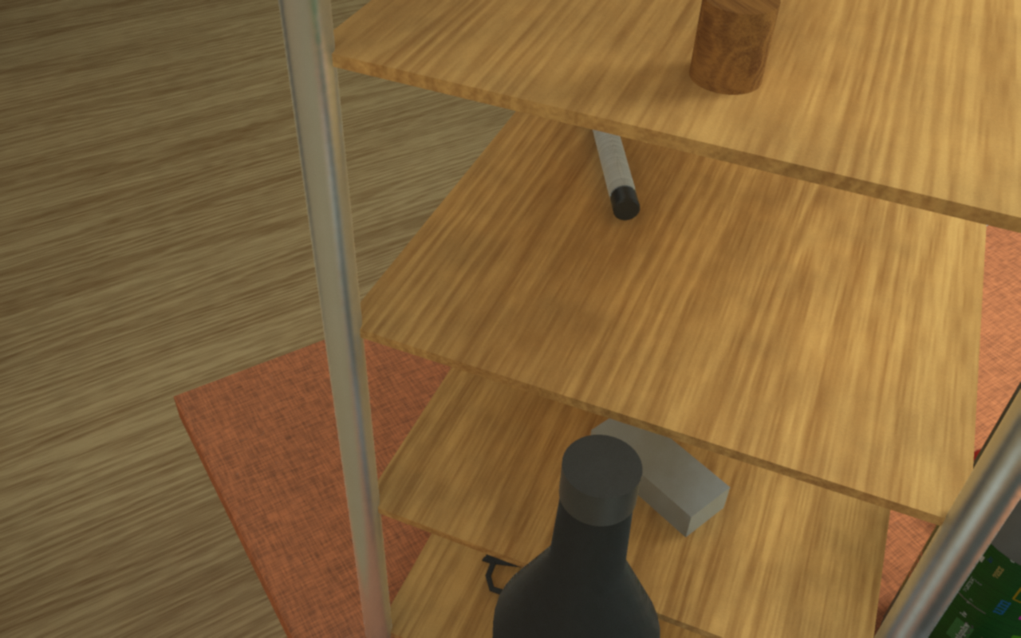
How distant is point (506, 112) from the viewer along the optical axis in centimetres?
239.6

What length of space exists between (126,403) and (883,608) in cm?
135.0

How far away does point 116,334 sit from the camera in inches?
68.95

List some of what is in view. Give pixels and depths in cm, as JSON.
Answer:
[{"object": "marker", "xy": [617, 175], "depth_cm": 50.4}]

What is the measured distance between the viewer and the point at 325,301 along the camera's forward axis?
1.354 ft

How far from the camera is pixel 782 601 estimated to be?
1.599ft

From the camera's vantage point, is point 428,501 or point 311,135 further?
point 428,501

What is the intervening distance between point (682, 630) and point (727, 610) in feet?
0.496

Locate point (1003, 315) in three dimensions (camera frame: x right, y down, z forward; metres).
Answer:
(0.463, -0.003, 0.877)

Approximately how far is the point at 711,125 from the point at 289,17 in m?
0.149

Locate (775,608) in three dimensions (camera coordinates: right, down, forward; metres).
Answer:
(0.137, 0.150, 0.484)

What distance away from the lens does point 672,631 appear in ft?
2.040

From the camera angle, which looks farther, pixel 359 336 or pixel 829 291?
pixel 829 291

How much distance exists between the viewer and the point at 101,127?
2.278 meters

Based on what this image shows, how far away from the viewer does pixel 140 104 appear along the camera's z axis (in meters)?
2.361

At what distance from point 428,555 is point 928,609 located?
359 millimetres

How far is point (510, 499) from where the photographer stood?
529mm
